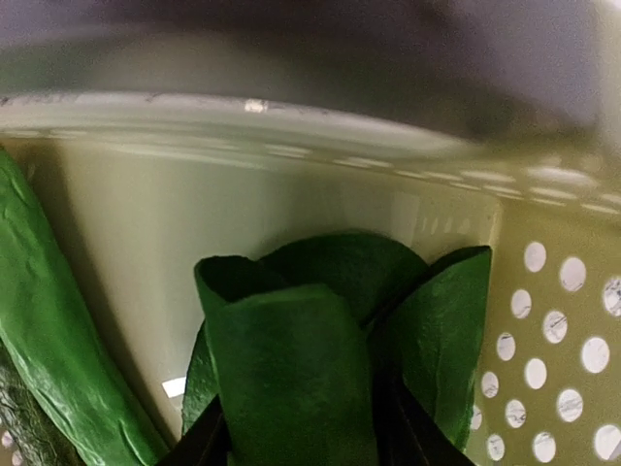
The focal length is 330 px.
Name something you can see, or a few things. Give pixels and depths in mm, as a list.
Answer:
- bok choy (291,369): 63 mm
- cucumber (49,320): 78 mm

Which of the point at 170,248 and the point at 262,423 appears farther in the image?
the point at 170,248

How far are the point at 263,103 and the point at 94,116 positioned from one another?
56mm

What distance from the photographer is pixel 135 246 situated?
0.316 ft

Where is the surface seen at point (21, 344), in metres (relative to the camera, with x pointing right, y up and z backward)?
(-0.084, -0.034, -0.071)

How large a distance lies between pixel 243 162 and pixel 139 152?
3.2 cm

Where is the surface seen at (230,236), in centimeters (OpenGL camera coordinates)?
(-2.1, -0.2, -9.7)

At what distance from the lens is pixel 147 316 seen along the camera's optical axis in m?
0.10

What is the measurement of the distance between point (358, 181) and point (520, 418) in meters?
0.09

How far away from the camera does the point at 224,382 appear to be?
66 millimetres

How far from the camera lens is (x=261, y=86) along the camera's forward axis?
90mm

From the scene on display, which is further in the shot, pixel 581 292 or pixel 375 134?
pixel 375 134

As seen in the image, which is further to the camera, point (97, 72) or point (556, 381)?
point (97, 72)

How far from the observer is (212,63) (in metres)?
0.09

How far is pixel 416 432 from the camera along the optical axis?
64 millimetres

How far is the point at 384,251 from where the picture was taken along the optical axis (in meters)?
0.10

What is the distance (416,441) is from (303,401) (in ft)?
0.09

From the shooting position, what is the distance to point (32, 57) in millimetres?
82
